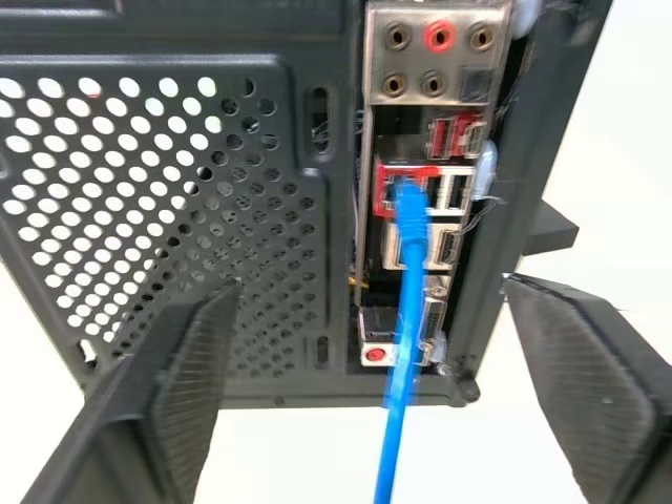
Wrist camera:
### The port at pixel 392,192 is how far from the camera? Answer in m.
0.136 meters

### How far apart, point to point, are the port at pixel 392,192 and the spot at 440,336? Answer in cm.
7.5 centimeters

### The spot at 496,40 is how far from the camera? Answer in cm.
11.1 centimeters

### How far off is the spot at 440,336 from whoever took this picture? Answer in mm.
178 millimeters

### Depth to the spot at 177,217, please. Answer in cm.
13.6 centimeters

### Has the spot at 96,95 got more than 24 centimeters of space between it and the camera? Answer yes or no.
no

